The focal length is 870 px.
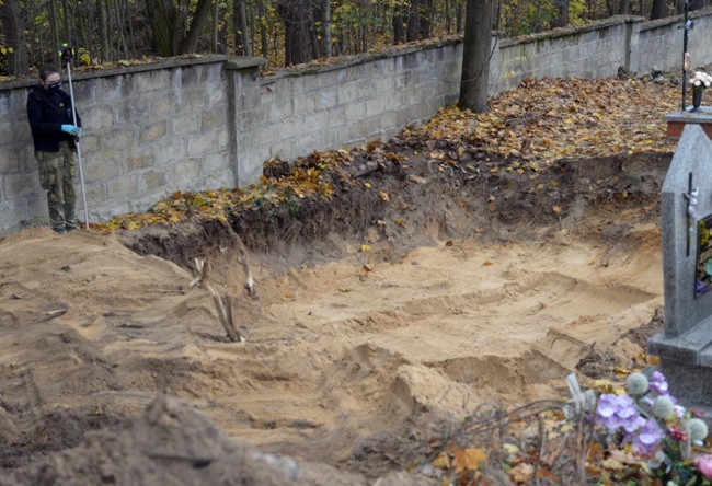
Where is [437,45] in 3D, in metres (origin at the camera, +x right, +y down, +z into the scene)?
(1.33, -3.23, 14.21)

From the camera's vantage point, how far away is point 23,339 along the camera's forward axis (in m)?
6.55

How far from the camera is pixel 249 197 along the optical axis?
10633mm

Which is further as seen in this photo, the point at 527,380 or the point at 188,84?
the point at 188,84

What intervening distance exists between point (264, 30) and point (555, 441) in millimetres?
16613

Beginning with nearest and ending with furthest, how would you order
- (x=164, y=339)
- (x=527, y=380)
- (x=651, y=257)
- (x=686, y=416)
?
1. (x=686, y=416)
2. (x=164, y=339)
3. (x=527, y=380)
4. (x=651, y=257)

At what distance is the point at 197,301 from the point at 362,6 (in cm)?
1343

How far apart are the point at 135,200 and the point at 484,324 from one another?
4253 mm

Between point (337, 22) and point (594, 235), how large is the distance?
11.2 m

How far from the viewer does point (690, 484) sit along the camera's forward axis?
4781 mm

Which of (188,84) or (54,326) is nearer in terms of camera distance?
(54,326)

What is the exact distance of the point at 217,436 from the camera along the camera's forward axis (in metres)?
3.48

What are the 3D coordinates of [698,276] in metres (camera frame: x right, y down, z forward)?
(2.36, 0.23, 6.00)

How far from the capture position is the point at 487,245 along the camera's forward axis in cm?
1180

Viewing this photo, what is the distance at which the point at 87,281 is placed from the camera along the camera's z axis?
25.3 ft

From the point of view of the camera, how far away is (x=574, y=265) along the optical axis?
10.9 meters

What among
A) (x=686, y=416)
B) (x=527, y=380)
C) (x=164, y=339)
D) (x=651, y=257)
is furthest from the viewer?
(x=651, y=257)

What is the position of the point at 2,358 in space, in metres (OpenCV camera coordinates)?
(-2.54, 0.83, 6.25)

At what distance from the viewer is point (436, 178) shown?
40.5 ft

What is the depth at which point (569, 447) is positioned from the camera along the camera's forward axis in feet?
15.2

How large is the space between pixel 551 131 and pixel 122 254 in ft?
25.3

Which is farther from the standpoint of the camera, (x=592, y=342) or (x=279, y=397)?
(x=592, y=342)

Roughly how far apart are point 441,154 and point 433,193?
0.84m
